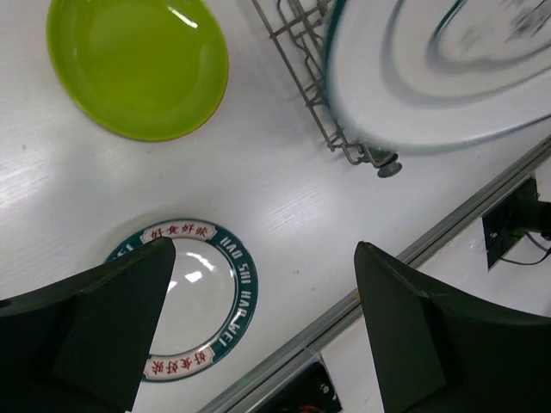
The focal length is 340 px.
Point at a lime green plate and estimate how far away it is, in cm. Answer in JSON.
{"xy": [142, 64], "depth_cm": 31.2}
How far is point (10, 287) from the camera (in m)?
0.294
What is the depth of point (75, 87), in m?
0.279
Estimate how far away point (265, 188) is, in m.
0.406
